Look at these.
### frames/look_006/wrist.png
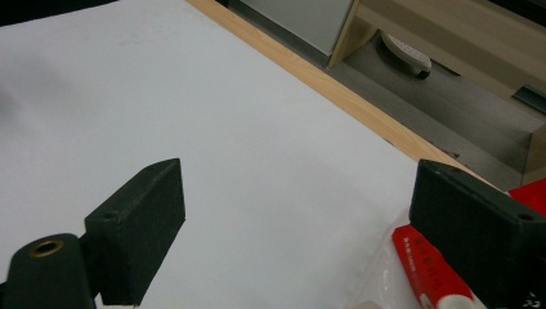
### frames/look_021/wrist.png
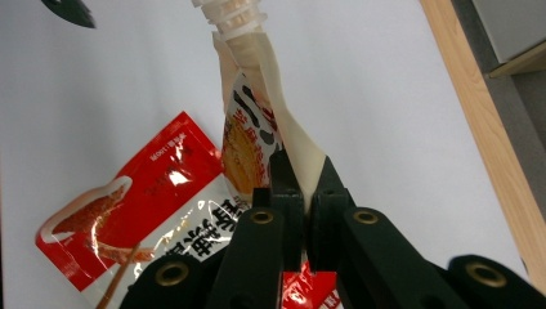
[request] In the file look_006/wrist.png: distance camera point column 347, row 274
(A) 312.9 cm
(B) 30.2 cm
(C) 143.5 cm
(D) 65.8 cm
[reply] B
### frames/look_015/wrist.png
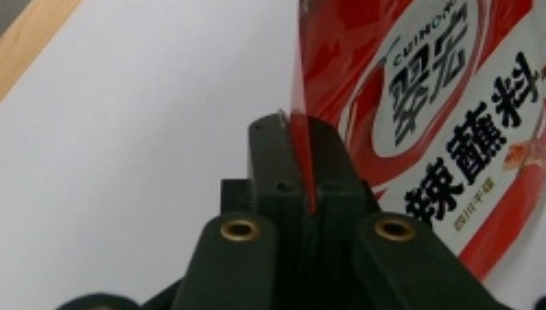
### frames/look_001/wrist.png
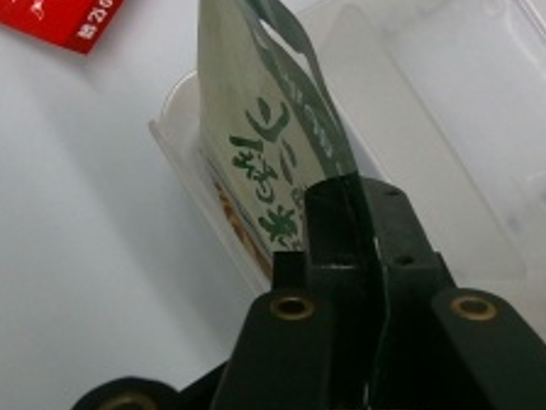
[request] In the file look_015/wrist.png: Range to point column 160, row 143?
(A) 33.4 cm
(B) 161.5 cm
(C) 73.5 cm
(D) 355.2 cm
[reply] A
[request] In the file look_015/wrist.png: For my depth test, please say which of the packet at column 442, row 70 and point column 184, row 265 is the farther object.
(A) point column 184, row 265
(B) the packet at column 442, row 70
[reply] A
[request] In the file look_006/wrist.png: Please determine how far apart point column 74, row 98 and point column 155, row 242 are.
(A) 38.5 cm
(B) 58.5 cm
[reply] A
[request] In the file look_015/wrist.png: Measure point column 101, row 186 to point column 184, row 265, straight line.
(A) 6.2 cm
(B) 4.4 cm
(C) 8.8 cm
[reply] C
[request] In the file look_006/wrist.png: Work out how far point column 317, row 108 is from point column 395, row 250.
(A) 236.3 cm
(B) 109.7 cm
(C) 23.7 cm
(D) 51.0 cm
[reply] C
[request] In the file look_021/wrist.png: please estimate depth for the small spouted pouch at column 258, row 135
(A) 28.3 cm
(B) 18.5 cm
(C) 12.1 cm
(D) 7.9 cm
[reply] C
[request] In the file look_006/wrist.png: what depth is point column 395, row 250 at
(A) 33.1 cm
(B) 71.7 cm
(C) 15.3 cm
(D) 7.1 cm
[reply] A
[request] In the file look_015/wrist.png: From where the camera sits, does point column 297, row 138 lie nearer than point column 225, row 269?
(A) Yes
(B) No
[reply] B
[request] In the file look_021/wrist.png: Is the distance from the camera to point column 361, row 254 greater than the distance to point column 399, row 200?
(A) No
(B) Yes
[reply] A
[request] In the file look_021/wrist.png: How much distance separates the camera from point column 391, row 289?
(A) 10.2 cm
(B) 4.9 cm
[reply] B
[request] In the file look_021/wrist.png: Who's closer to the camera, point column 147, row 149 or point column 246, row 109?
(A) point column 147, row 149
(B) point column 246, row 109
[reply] B
